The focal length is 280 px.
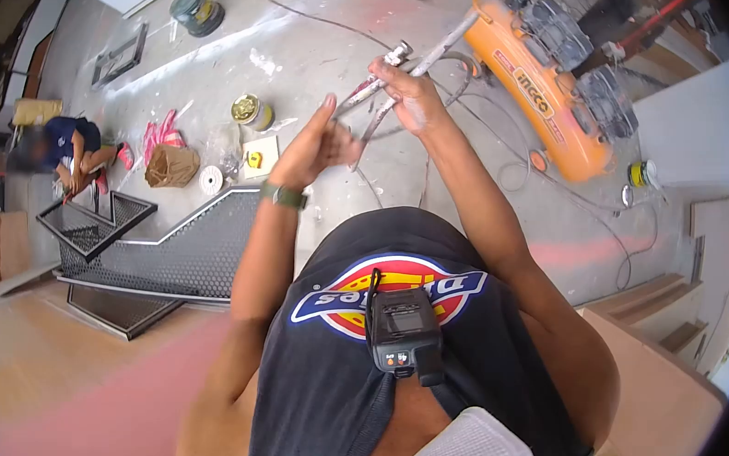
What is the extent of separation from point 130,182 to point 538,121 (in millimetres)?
2555

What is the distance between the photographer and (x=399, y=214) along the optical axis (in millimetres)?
424

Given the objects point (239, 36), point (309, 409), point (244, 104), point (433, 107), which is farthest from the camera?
point (239, 36)

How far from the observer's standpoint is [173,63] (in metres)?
1.418

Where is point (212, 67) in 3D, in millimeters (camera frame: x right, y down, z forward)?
(-958, -1039, 1417)

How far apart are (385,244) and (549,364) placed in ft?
0.764

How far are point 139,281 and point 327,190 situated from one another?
129.9 centimetres

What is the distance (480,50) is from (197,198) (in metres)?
1.771

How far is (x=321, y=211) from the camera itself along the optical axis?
4.914ft

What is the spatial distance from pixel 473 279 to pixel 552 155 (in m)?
1.314

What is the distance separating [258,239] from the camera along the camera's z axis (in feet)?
1.232

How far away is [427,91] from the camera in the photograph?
336 mm

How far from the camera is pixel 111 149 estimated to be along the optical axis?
1359 millimetres

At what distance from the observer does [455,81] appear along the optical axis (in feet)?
4.610

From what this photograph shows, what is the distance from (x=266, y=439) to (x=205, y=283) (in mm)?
1555

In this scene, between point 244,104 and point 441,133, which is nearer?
point 441,133

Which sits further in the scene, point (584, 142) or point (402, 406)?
point (584, 142)

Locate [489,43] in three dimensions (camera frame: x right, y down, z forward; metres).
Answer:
(0.632, -0.873, 1.054)

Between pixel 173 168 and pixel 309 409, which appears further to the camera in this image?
pixel 173 168

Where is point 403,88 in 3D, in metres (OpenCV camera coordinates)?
(0.053, -0.175, 0.325)

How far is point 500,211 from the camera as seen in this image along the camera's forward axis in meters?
0.377

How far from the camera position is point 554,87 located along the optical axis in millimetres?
913

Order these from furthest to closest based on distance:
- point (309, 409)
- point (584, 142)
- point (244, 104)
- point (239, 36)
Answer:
point (239, 36), point (244, 104), point (584, 142), point (309, 409)
